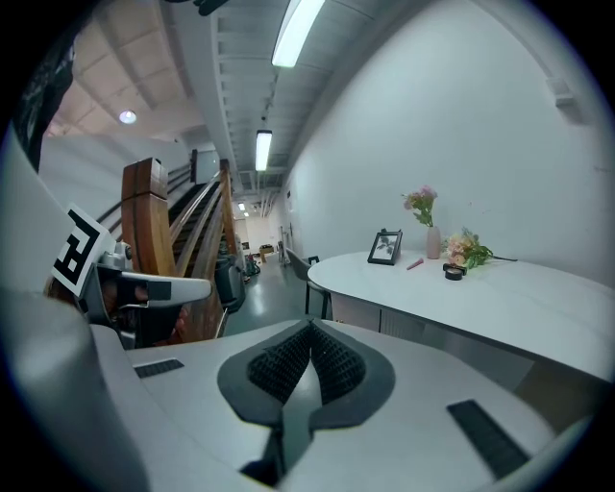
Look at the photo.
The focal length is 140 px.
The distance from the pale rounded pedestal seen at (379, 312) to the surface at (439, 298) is 190 mm.
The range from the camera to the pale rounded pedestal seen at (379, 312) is 400 mm.
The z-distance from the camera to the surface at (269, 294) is 2354 mm.
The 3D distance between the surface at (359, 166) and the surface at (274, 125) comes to 1921 mm.
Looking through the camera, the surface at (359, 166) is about 1066 mm away.
